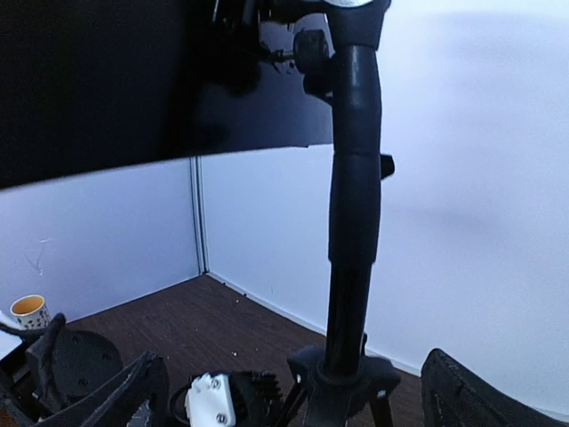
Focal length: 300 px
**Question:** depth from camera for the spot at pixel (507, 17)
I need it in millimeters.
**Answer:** approximately 321mm

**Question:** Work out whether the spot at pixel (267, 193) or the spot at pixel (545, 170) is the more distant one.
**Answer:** the spot at pixel (267, 193)

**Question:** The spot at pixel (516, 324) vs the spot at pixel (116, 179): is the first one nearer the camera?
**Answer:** yes

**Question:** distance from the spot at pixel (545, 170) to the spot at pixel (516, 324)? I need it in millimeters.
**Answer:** approximately 259mm

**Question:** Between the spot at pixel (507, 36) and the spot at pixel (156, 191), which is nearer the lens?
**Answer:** the spot at pixel (507, 36)

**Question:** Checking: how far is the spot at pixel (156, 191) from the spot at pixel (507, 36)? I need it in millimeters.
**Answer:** approximately 904mm

